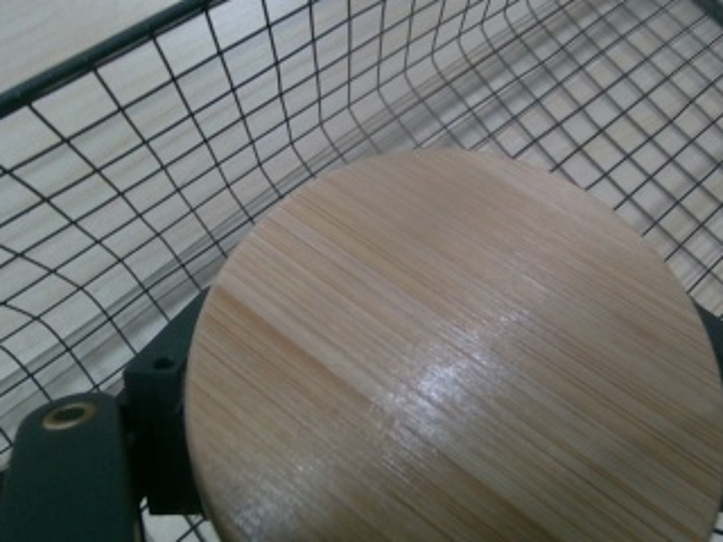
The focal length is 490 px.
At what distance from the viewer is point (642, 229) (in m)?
0.175

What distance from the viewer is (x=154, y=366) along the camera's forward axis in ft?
0.247

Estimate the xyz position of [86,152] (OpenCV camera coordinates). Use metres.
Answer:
(-0.098, -0.043, 0.180)

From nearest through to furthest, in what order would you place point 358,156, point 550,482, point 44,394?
point 550,482
point 44,394
point 358,156

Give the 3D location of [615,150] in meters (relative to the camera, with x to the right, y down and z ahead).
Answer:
(0.099, -0.047, 0.185)

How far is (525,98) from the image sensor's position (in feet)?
0.626

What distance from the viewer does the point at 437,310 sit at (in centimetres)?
6.6

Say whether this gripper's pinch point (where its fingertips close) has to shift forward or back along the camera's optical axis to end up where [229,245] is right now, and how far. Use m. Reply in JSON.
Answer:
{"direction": "forward", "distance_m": 0.056}

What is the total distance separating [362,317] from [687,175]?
0.177 m

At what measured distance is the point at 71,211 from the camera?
0.567 ft

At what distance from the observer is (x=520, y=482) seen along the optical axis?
5.6 cm

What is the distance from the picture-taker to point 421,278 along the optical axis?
68 millimetres

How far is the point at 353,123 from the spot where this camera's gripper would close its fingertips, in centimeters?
9.7

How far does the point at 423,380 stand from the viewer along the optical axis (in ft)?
0.203

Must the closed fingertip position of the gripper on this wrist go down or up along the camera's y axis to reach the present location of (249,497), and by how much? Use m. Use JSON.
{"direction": "down", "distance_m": 0.019}

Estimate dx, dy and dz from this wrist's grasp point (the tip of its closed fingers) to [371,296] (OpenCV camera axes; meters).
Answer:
(-0.014, -0.004, -0.045)

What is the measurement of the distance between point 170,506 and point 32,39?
196 millimetres

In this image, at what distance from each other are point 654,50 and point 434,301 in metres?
0.200

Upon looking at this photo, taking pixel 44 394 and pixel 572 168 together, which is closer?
pixel 44 394

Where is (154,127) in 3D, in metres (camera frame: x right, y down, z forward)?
(-0.076, -0.053, 0.184)

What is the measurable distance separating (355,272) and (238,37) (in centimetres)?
16.5

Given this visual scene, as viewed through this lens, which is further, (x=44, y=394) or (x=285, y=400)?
(x=44, y=394)

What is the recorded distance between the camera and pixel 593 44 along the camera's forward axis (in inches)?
7.87

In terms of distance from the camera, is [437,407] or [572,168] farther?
[572,168]

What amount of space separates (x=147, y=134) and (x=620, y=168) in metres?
0.178

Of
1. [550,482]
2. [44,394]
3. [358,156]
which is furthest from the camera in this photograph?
[358,156]

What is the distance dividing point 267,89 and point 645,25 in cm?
16.3
